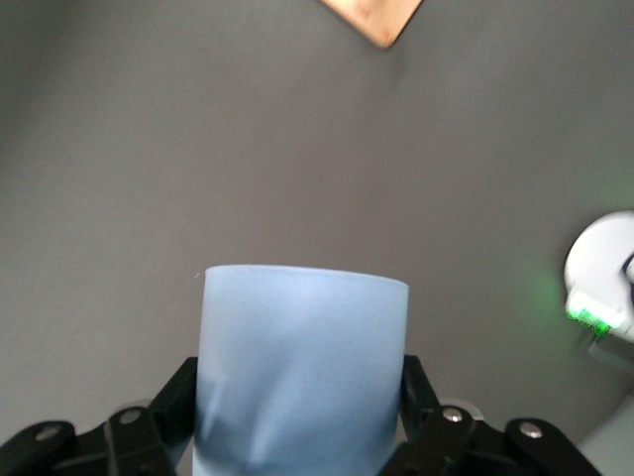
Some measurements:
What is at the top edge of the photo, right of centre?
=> the rounded corner of a flat, light brown object
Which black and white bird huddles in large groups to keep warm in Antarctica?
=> the emperor penguin
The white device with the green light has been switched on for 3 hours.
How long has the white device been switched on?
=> 3 hours
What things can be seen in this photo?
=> a pale blue cup, black gripper fingers, a white round device with a green light, the corner of a light brown object, a grey surface
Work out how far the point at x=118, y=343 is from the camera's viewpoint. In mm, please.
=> 595
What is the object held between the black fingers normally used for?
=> It is normally used for holding a drink.
